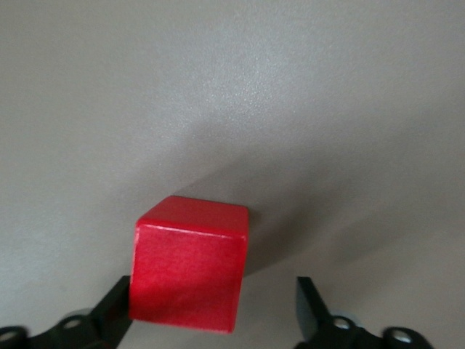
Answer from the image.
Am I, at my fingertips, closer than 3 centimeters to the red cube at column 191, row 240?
no
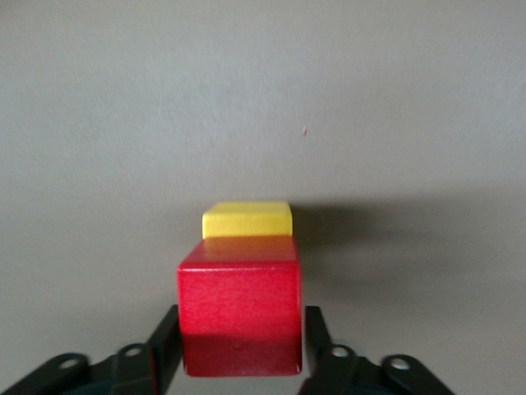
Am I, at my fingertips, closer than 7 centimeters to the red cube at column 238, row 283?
yes
